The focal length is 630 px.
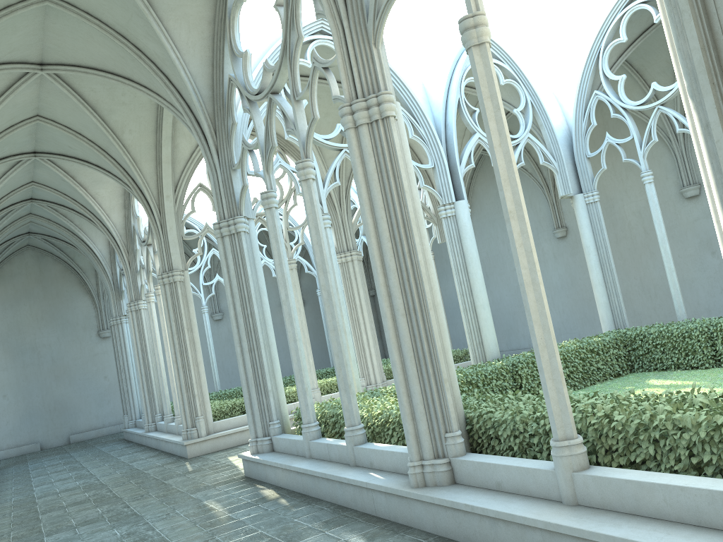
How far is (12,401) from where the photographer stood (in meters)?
23.1

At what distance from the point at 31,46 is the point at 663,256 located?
494 inches

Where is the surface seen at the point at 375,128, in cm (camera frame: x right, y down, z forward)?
(13, -138, 605)

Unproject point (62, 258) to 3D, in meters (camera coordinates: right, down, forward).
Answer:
(-11.76, -0.49, 24.63)

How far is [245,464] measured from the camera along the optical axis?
32.6ft

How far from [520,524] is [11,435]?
2350cm

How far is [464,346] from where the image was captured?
25547mm

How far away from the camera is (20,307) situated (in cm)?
2385

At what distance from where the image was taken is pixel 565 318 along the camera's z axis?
2081 centimetres

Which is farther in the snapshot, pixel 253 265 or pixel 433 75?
pixel 433 75

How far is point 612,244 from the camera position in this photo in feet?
62.0

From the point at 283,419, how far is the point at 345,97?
5.63 meters

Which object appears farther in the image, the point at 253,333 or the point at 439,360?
the point at 253,333

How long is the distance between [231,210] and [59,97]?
17.4 ft

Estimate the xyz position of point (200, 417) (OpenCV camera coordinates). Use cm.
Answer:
(-349, 318, 1360)

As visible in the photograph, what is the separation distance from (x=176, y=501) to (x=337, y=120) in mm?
9877

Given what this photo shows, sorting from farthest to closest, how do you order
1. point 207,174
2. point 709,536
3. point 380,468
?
point 207,174 → point 380,468 → point 709,536

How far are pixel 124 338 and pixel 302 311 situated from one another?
8426 millimetres

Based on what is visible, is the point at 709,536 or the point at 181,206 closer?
the point at 709,536

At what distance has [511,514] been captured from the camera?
4502 millimetres

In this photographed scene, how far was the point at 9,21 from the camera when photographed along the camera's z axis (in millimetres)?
9585

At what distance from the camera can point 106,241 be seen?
68.3 feet

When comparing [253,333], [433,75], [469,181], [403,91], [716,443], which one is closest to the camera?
[716,443]
